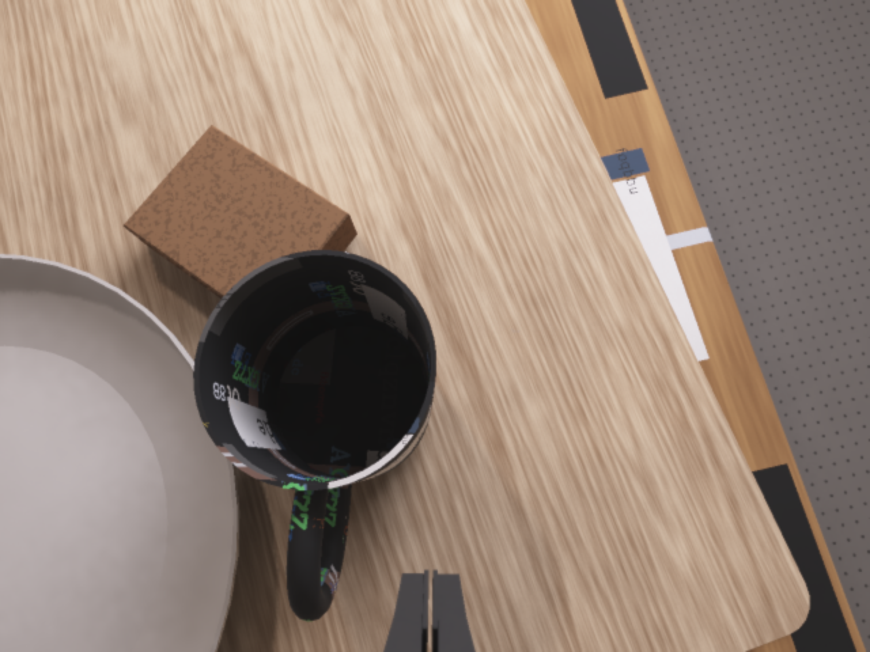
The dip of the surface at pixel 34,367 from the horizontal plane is 0°.
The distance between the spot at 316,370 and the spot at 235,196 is 7.8 centimeters.
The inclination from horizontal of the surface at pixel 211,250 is 0°.
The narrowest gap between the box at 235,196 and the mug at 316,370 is 1.0 centimeters.
